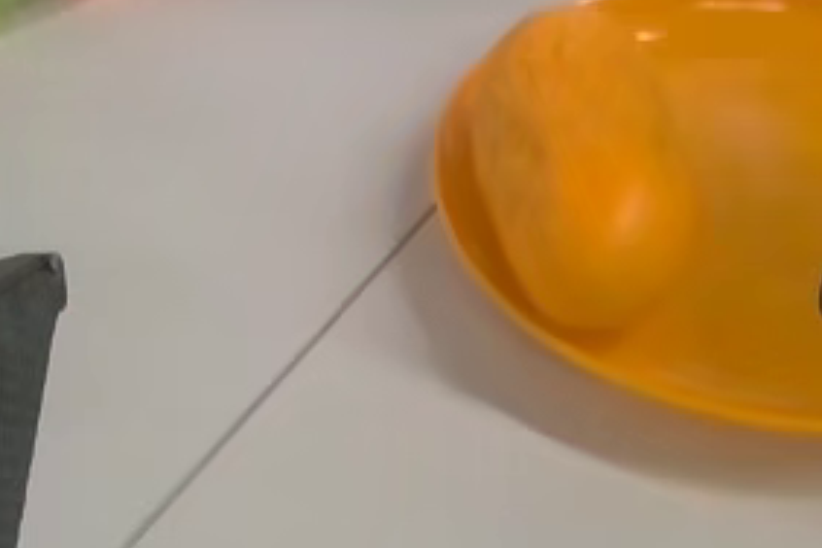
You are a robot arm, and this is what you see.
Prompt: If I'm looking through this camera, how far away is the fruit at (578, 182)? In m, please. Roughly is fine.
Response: 0.29 m.

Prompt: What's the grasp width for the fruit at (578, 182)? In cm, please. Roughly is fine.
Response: 5 cm.

